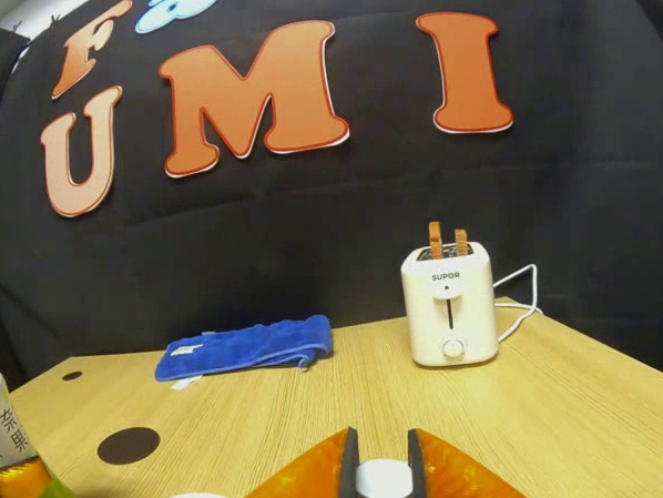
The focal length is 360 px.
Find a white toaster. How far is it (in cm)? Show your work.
Position in the image: (446, 282)
Edges: (405, 308), (494, 300)
Apparent size = √((494 − 405)² + (308 − 300)²) = 89 px
Physical size ≈ 11.1 cm
Depth = focal length × physical size ÷ apparent size = 360 × 11.1 ÷ 89 = 44.9 cm
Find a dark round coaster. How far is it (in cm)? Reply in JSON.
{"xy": [131, 443], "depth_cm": 30.5}
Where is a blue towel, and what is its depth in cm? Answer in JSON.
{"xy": [293, 341], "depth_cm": 55.1}
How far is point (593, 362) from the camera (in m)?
0.357
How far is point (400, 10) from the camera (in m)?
0.522
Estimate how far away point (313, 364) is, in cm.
52.5
